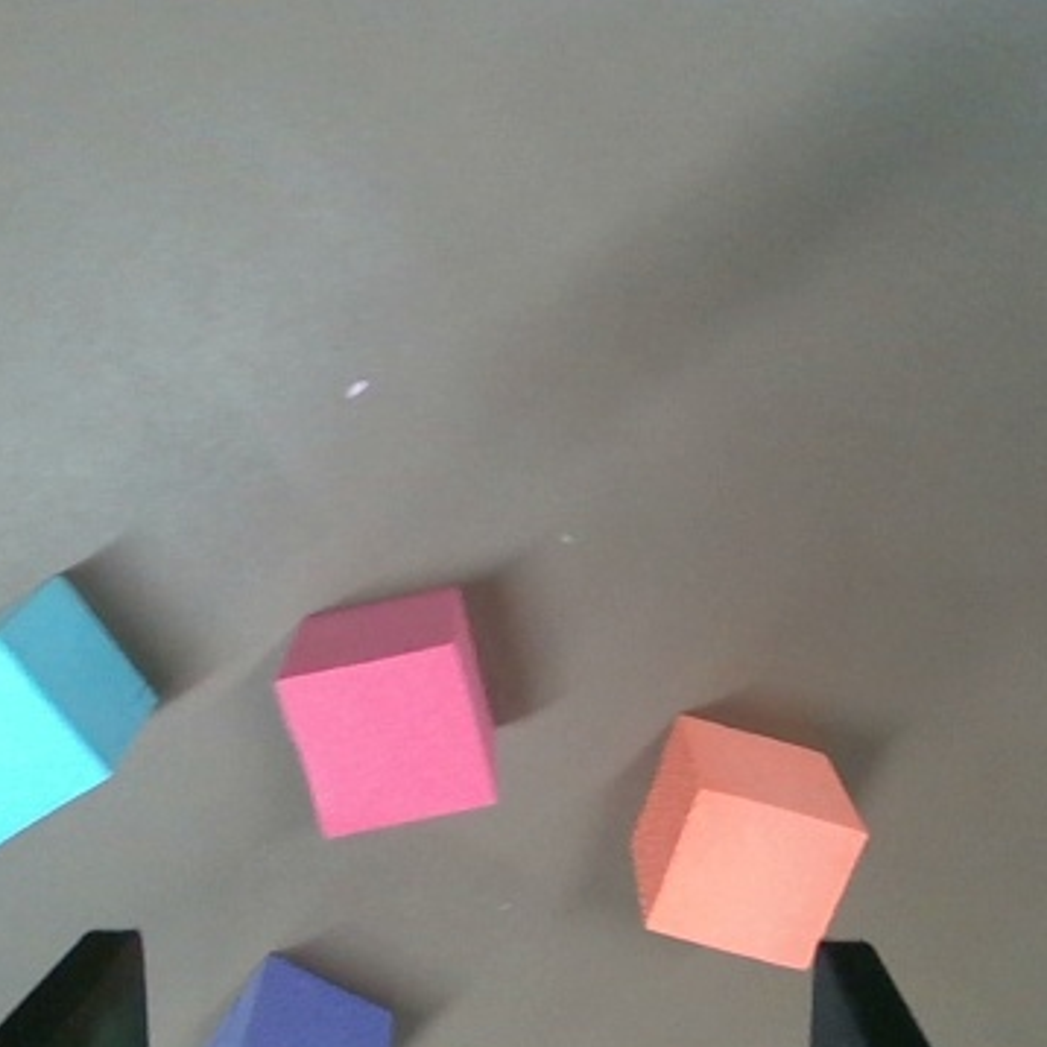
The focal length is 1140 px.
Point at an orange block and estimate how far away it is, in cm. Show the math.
Position in the image: (750, 834)
Edge pixels: (718, 949), (777, 740)
Size in pixels = √((777 − 718)² + (949 − 740)²) = 217 px
Actual size ≈ 8.0 cm
Distance from the camera = focal length × actual size ÷ size in pixels = 1140 × 8.0 ÷ 217 = 42.0 cm
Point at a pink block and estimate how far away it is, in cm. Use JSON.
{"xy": [378, 682], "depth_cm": 36.6}
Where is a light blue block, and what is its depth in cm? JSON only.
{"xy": [27, 712], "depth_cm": 35.8}
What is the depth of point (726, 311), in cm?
39.3
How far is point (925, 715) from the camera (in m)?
0.45
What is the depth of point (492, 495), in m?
0.41
